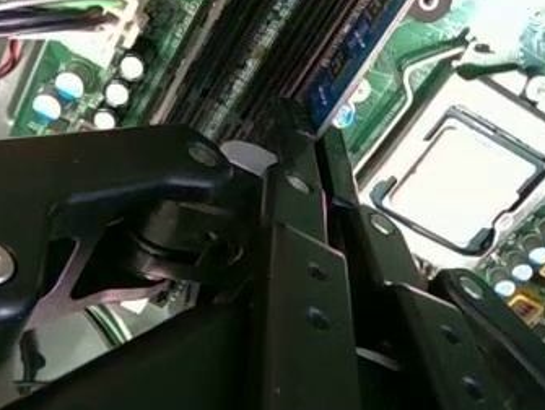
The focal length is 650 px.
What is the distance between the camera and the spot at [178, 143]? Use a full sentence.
The distance from the camera to the spot at [178, 143] is 5 inches.
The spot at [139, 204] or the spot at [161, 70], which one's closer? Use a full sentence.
Of the spot at [161, 70] and the spot at [139, 204], the shallower in depth is the spot at [139, 204].
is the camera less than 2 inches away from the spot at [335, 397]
No.
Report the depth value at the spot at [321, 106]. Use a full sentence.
From the viewpoint of this photo, the spot at [321, 106] is 6 inches away.
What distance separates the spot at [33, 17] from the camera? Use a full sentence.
The distance between the lens and the spot at [33, 17] is 5 inches.
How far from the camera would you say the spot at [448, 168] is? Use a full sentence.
The image puts the spot at [448, 168] at a depth of 7 inches.
